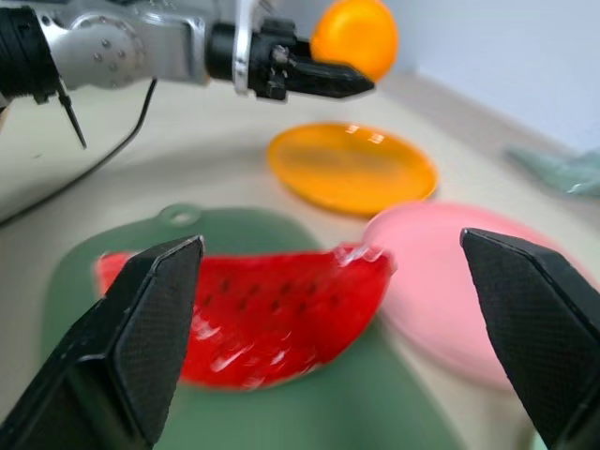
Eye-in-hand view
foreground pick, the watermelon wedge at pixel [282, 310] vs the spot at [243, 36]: watermelon wedge at pixel [282, 310]
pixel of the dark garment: not found
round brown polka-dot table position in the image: not visible
